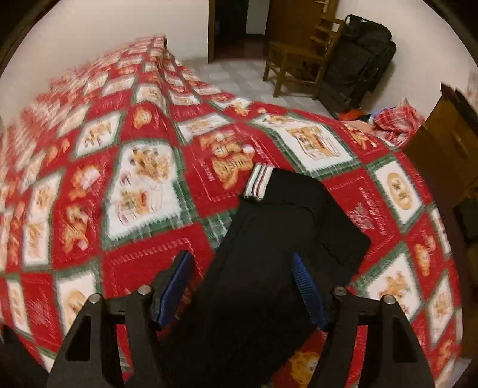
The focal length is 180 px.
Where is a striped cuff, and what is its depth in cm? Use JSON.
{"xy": [258, 182], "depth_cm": 14.7}
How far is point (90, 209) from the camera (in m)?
0.142
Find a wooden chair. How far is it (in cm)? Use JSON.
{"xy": [298, 57], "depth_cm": 96.7}
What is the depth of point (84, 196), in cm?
14.8
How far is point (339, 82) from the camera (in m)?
0.966
